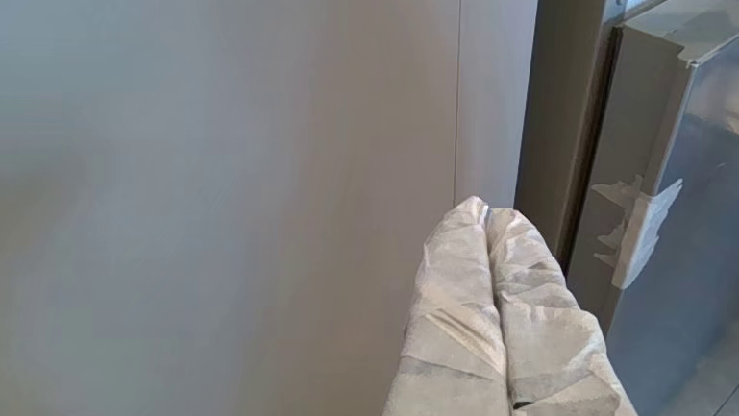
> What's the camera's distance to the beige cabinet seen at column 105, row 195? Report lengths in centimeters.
23.3
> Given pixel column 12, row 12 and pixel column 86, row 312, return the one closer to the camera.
pixel column 12, row 12
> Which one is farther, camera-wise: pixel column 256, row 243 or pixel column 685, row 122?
pixel column 685, row 122
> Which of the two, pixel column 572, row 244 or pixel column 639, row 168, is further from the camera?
pixel column 572, row 244
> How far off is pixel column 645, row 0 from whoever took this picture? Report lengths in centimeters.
40.3
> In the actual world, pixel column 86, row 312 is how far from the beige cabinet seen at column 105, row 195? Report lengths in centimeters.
5.1
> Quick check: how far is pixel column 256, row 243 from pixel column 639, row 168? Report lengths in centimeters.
25.9
